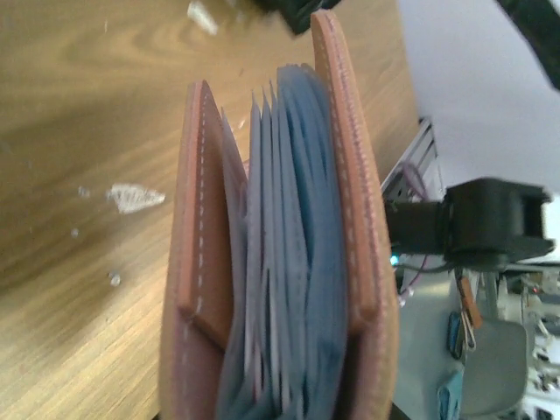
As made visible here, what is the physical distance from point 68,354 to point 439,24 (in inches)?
24.11

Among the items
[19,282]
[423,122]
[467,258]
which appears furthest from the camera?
[423,122]

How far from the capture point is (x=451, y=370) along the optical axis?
67.4 cm

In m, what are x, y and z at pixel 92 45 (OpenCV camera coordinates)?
(-0.083, -0.075, 0.152)

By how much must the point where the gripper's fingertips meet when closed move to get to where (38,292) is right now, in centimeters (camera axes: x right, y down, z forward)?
(-9.5, -0.3, 3.7)

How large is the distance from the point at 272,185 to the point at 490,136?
64.2 cm

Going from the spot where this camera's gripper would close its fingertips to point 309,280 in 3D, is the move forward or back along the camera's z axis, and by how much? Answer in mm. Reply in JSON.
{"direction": "back", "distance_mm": 39}

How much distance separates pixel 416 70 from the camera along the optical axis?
0.57 metres

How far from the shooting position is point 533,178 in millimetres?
575

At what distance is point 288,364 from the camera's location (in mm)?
52

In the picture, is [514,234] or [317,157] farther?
[514,234]

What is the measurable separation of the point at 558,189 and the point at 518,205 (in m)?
0.36

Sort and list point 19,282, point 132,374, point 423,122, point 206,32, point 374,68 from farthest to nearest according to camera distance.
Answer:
point 423,122, point 374,68, point 206,32, point 132,374, point 19,282

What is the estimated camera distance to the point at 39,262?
133 mm

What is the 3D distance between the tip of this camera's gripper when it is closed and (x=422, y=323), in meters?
0.52

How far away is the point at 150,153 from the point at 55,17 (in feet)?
0.22

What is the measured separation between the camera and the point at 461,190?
333 mm

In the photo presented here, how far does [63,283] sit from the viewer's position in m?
0.14

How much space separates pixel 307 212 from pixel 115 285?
13.0 centimetres

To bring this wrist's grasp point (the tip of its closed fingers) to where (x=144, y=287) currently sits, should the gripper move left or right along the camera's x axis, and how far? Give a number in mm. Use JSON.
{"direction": "left", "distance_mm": 67}

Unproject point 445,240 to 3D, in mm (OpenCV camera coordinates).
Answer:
(169, 27, 345)

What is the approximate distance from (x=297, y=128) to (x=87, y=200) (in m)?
0.12

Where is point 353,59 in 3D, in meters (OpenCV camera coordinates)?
(0.082, -0.168, 0.373)

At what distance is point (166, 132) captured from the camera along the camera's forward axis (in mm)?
181

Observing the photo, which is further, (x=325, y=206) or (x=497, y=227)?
(x=497, y=227)

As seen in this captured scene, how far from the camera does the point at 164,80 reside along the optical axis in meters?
0.18

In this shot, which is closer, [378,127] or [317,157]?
[317,157]
